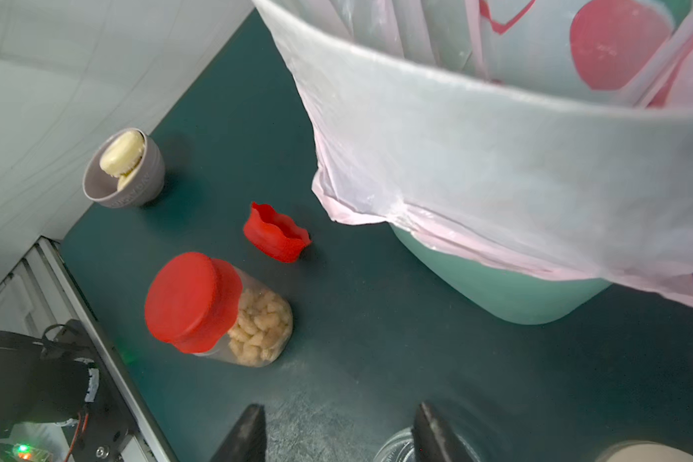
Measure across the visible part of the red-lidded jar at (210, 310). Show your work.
True size ≈ 13.0 cm
Edges: (153, 281), (283, 347)
Size in pixels = √((283 - 153)² + (347 - 281)²) = 146 px
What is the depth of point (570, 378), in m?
0.257
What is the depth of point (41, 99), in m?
0.513
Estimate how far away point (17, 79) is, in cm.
48.4
